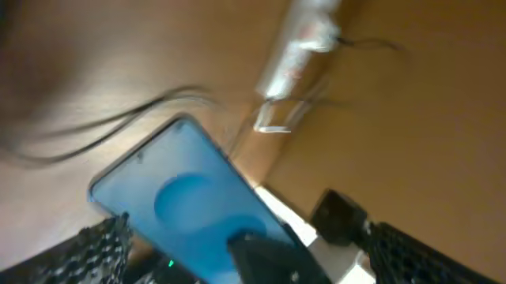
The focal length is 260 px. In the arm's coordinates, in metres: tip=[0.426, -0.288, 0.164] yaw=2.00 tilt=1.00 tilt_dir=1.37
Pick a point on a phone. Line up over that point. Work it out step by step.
Phone: pixel (175, 184)
Where the gripper would land: (26, 46)
Gap right in the image ≈ 0.003 m
Gap up in the image ≈ -0.048 m
Image right, in the arm's axes = (cos(yaw), sin(yaw)) = (cos(2.00), sin(2.00)) = (-0.416, 0.909)
Image up, in the arm's axes = (-sin(yaw), cos(yaw)) = (-0.909, -0.416)
Move = gap right × image right + gap up × image up = 0.003 × (-0.416, 0.909) + (-0.048) × (-0.909, -0.416) = (0.042, 0.023) m
Target = tip + move = (0.426, -0.288) + (0.042, 0.023) = (0.468, -0.265) m
Distance to move = √(0.042² + 0.023²) = 0.048 m
Lined up before the move (within 0.02 m)? 0.048 ≥ 0.02, so no
